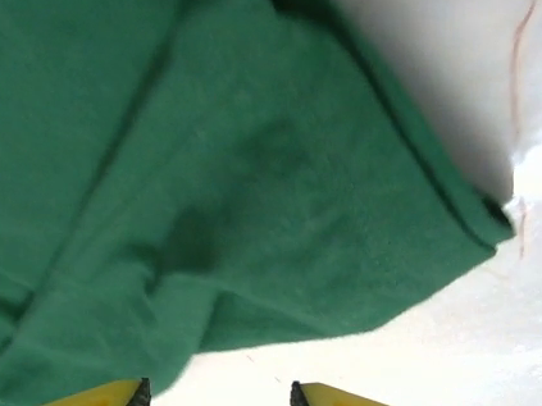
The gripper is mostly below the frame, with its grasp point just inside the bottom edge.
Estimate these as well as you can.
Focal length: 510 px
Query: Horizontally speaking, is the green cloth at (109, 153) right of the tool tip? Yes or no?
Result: no
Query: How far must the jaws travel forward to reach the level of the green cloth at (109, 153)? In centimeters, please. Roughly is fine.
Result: 10 cm
